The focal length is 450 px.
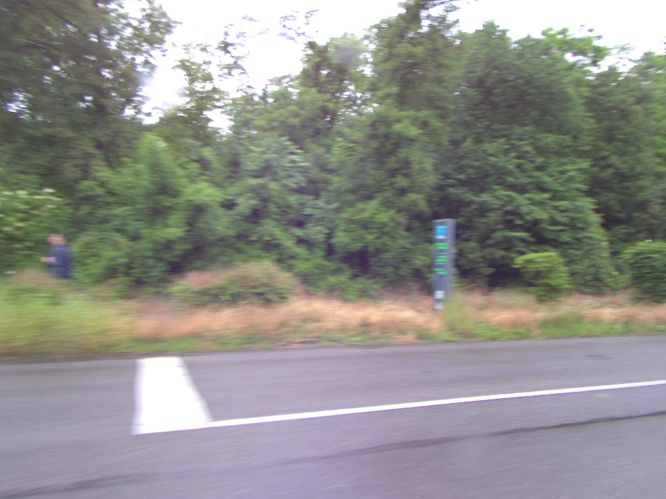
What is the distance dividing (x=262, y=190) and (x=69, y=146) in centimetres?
690

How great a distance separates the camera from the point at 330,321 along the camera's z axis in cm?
844

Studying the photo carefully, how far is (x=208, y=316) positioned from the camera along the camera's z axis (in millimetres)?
7470

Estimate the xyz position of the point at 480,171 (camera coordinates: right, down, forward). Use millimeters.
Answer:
(6157, -3179, 19661)

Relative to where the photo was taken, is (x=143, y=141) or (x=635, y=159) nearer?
(x=143, y=141)

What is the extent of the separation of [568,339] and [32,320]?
10.2 meters

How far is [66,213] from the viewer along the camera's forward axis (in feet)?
44.7

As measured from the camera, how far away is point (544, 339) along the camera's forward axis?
9389mm

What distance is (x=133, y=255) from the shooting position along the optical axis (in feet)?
42.2

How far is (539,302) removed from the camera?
1168cm

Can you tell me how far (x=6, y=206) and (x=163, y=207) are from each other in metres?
5.07

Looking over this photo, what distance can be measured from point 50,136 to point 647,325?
59.1 feet

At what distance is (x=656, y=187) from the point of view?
23596 mm

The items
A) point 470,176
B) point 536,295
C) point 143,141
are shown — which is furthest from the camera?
point 470,176

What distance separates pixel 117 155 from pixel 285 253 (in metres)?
10.2

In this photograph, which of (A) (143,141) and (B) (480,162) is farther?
(B) (480,162)

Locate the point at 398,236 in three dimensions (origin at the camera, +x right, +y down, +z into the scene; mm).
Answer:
(2139, -418, 15139)

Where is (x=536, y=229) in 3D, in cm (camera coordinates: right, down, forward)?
(769, -71, 1784)

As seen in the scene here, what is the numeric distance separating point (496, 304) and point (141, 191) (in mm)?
9505

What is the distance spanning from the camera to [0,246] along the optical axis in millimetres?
12936

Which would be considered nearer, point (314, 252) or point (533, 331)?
point (533, 331)

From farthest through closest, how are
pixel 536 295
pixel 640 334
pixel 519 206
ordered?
pixel 519 206 → pixel 536 295 → pixel 640 334

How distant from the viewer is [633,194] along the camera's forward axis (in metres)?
22.3
